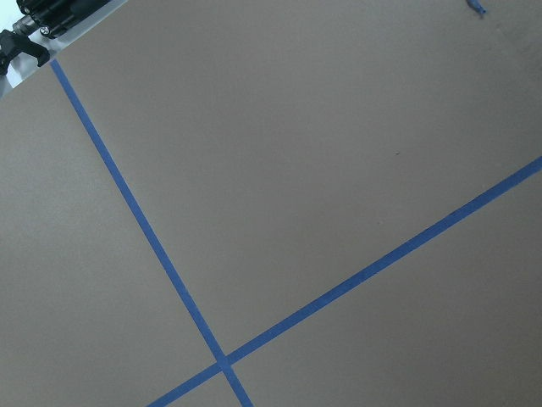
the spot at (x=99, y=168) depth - 17 inches
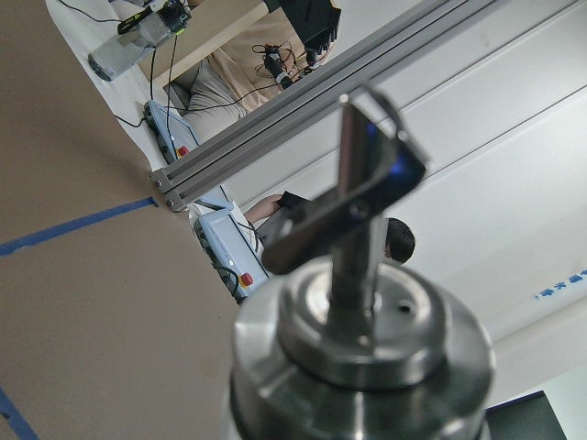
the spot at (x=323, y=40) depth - 47 inches
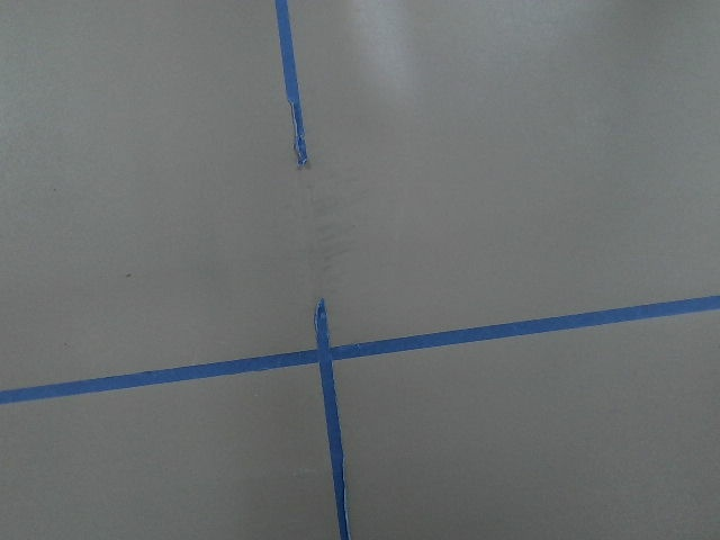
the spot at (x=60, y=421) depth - 16 inches
